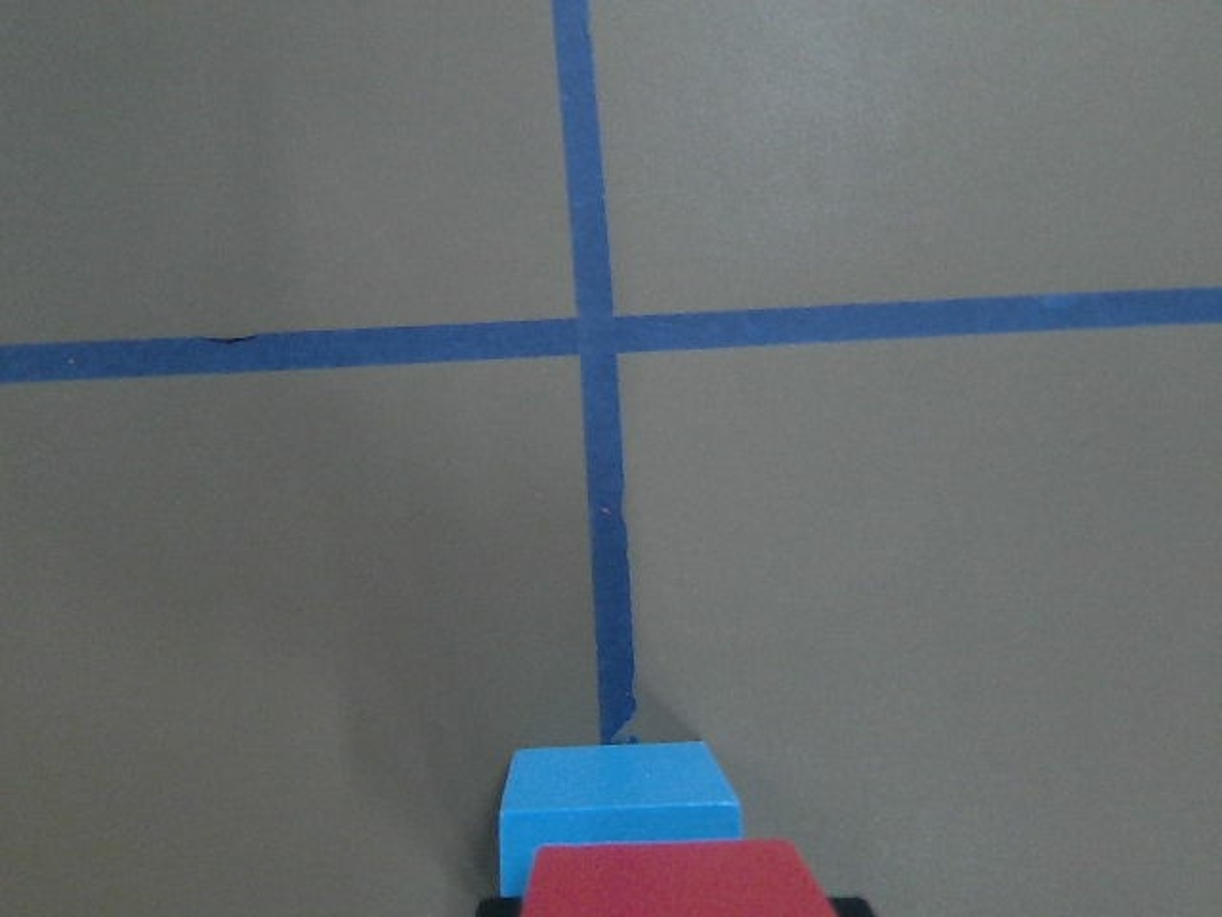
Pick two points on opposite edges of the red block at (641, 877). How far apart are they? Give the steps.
Physical span ≈ 4.8 cm
Endpoints: (531, 877), (812, 877)
Span in pixels = 812 − 531 = 281 px
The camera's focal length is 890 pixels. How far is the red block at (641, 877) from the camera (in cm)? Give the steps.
Distance from the camera = focal length × physical span / span in pixels = 890 × 4.8 / 281 = 15.2 cm
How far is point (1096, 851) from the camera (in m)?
0.235
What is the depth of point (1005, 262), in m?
0.243
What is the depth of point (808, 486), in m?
0.237
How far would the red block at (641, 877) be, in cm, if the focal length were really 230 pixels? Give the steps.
Distance from the camera = focal length × physical span / span in pixels = 230 × 4.8 / 281 = 3.9 cm
